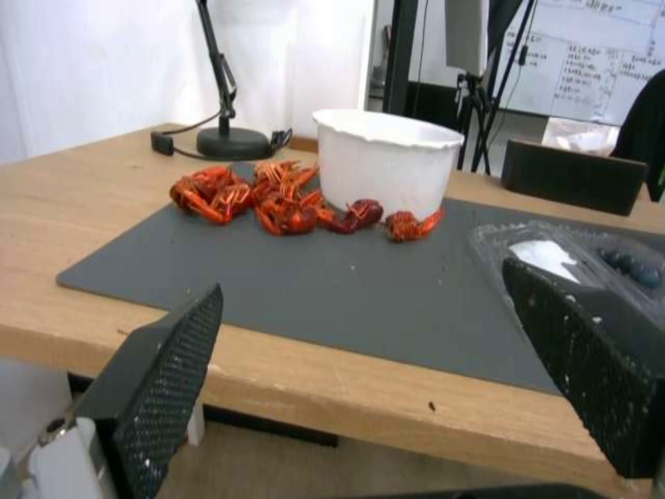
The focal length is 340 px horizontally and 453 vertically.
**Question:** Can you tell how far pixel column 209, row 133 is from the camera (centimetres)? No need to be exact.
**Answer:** 67

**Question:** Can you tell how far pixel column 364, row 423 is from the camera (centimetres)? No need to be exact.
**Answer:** 22

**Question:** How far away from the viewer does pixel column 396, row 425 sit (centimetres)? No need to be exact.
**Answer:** 21

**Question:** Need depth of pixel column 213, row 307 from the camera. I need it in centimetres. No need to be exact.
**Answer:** 11

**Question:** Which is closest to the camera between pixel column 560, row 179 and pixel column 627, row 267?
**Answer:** pixel column 627, row 267

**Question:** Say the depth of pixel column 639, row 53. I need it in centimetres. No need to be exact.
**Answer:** 208

